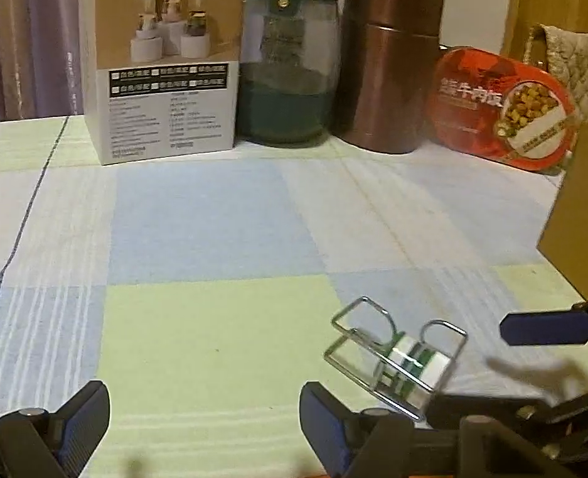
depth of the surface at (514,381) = 261 mm
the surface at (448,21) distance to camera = 725 mm
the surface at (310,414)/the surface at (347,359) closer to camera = the surface at (310,414)
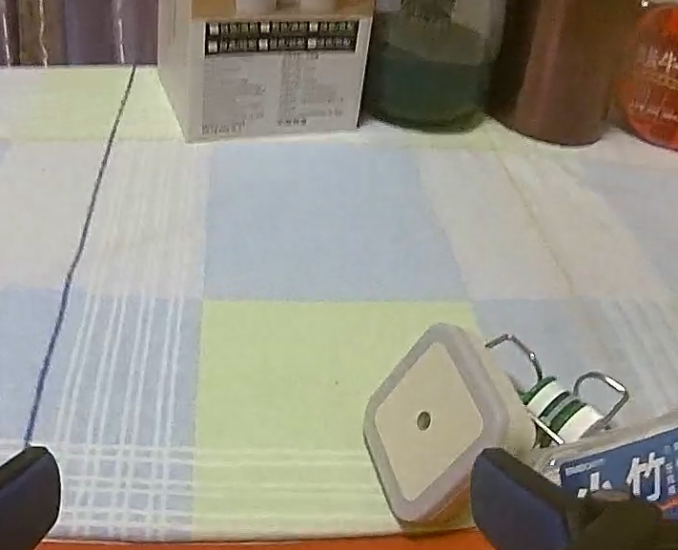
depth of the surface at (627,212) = 496 mm
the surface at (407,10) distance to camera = 486 mm
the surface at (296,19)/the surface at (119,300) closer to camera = the surface at (119,300)
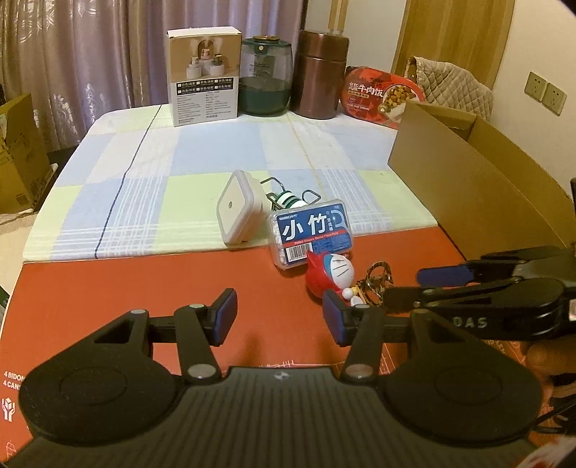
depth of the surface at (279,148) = 440 mm
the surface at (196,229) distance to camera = 298 mm
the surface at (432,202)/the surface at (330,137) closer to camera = the surface at (432,202)
